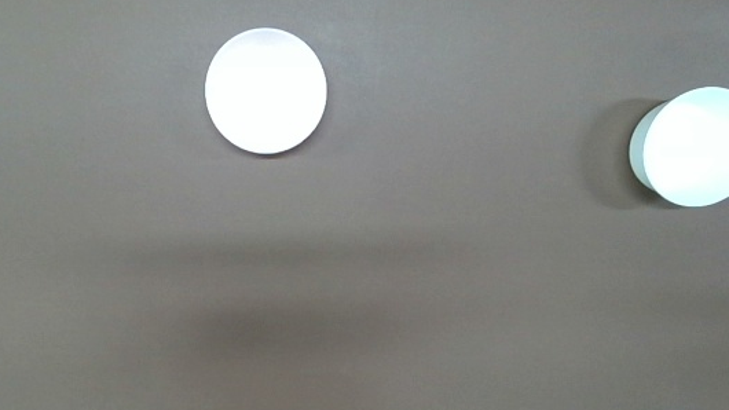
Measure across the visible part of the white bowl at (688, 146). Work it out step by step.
True span ≈ 11.4 cm
Edge pixels: (678, 96), (678, 205)
Apparent span = 205 − 96 = 109 px
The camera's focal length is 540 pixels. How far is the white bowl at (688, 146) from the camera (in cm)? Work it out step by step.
Distance from the camera = focal length × true span / apparent span = 540 × 11.4 / 109 = 56.5 cm
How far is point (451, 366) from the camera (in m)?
0.62
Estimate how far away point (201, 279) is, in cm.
60.8
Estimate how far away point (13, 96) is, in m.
0.57
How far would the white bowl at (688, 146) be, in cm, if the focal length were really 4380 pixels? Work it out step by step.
Distance from the camera = focal length × true span / apparent span = 4380 × 11.4 / 109 = 458.1 cm
